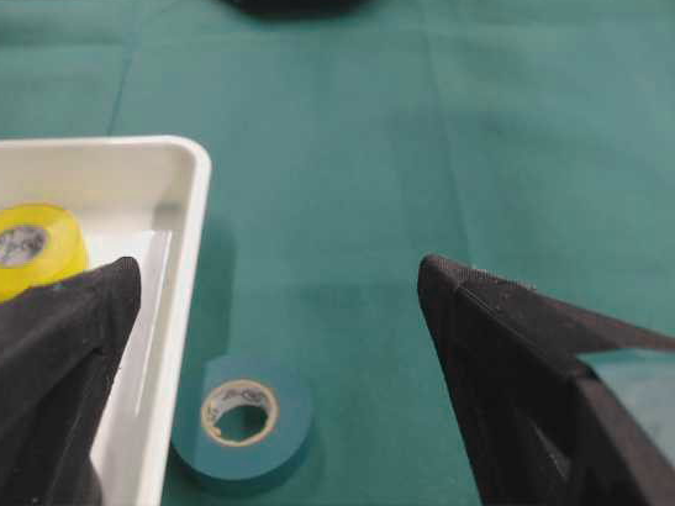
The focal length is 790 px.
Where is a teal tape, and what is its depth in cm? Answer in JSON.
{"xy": [251, 465], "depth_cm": 35.9}
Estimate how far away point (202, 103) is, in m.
0.586
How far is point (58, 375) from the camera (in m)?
0.121
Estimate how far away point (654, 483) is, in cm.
8.8
